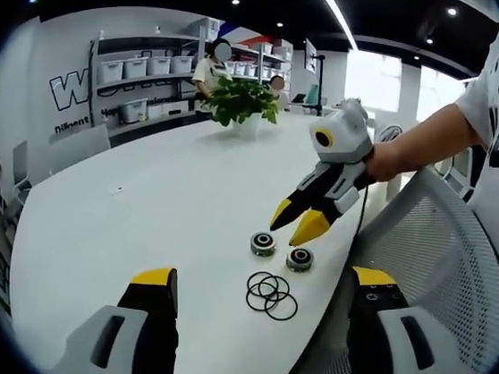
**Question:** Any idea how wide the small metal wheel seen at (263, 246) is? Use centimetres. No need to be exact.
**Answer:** 4

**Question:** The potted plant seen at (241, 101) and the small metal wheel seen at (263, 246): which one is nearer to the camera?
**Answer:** small metal wheel

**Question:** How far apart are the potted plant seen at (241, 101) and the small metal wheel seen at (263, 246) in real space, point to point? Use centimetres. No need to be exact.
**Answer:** 71

